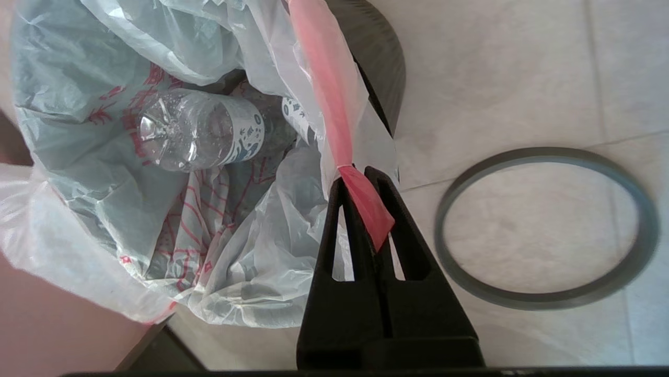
the depth at point (x=454, y=149) (inches)? Round it.

I'd estimate 16 inches.

So how far away from us is point (x=455, y=262) in this picture (inches)? Round it.

Maybe 20 inches.

Is the camera more than 10 inches away from point (x=473, y=28)? Reply YES or NO.

YES.

I need to know if point (x=543, y=96) is closer than 30 inches to the camera. Reply YES or NO.

YES.

